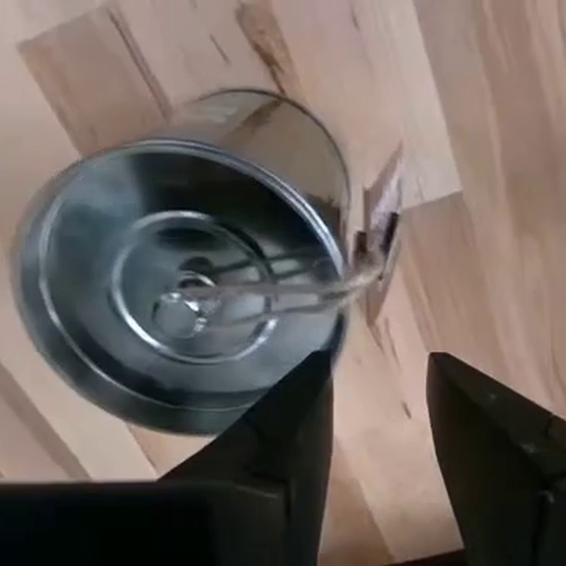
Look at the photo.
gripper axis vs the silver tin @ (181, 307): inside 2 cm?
Nope

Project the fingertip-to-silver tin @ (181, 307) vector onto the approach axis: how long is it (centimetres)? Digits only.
1.6

